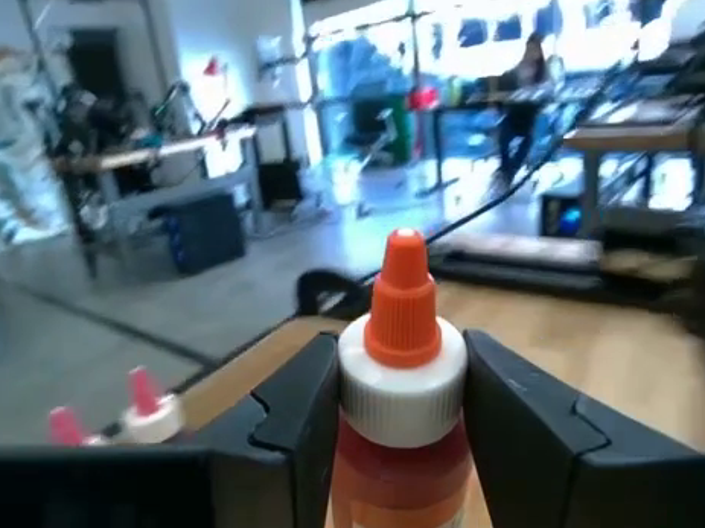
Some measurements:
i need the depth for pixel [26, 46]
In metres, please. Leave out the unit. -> 3.724
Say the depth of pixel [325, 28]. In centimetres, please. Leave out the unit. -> 473.1
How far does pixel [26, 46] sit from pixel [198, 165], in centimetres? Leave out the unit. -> 161.0
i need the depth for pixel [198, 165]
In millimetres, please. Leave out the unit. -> 3628
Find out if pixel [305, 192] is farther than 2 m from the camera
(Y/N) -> Y
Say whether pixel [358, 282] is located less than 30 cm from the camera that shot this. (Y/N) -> N
